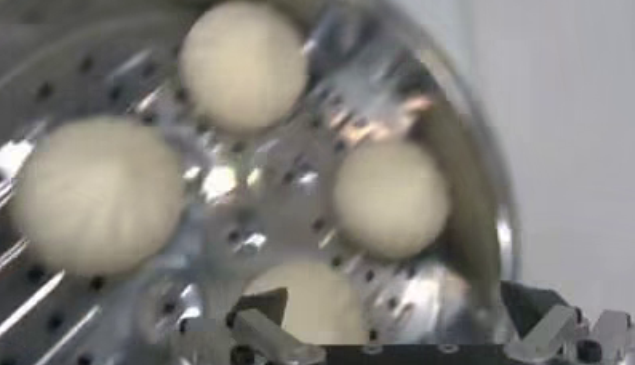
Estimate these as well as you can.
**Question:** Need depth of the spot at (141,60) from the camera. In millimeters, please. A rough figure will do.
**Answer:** 323 mm

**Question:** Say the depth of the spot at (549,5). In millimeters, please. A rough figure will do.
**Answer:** 563 mm

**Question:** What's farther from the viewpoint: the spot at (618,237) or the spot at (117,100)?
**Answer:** the spot at (618,237)

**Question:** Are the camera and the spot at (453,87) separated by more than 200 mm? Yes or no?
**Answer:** yes

